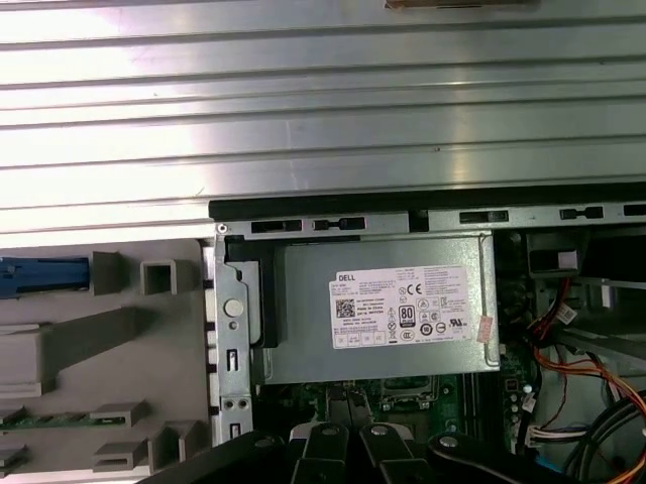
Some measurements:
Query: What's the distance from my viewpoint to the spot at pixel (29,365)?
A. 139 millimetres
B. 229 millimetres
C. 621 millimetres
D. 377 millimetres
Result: B
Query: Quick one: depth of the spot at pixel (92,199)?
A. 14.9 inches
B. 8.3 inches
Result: A
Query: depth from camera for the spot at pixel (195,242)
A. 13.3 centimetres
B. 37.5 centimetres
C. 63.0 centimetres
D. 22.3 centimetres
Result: B
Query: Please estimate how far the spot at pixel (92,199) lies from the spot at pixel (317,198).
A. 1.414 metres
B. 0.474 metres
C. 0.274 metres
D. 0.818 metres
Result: C
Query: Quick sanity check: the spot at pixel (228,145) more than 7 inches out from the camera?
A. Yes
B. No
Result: A
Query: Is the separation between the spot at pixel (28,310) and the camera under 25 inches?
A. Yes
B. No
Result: A
